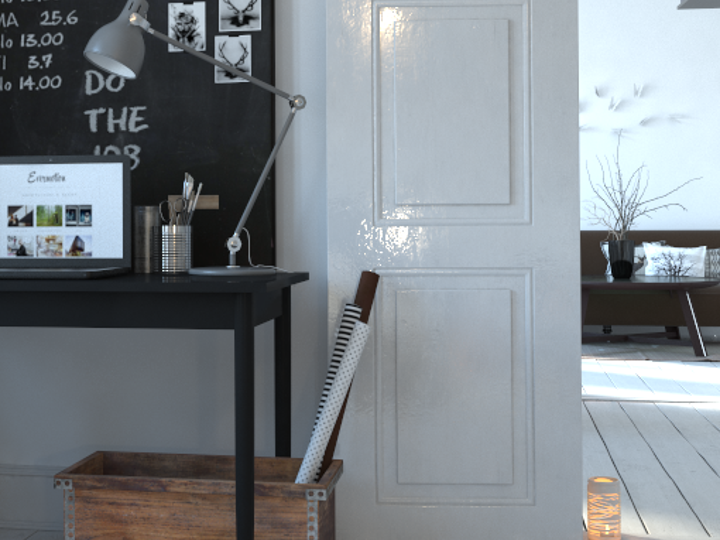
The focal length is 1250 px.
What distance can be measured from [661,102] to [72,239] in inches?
308

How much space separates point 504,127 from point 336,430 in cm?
91

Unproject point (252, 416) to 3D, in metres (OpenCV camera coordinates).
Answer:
(-0.24, 0.33, 2.84)

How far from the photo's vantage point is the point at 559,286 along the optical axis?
340 cm

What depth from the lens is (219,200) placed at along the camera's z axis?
3.51 metres

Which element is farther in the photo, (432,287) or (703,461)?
(703,461)

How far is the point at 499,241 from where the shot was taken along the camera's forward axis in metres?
3.38

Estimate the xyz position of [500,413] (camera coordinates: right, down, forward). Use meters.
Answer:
(0.37, 0.38, 3.40)

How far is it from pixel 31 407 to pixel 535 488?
1457 millimetres

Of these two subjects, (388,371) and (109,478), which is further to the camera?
(388,371)

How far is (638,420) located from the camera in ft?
19.2

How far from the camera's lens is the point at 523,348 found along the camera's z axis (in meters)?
3.40

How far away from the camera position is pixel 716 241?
10.0m

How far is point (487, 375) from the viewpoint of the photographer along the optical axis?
3394 mm

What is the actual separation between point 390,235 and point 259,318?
0.55 metres

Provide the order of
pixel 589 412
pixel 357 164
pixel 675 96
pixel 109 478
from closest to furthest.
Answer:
pixel 109 478, pixel 357 164, pixel 589 412, pixel 675 96

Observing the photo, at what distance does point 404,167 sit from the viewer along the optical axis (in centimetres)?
336

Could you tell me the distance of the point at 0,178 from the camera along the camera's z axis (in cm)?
324

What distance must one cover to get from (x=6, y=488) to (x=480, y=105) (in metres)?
1.76

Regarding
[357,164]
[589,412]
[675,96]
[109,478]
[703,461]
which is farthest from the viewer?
[675,96]

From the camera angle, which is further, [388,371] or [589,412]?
[589,412]

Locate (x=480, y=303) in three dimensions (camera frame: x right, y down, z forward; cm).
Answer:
(32, 9, 339)

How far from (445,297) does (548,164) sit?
1.46ft
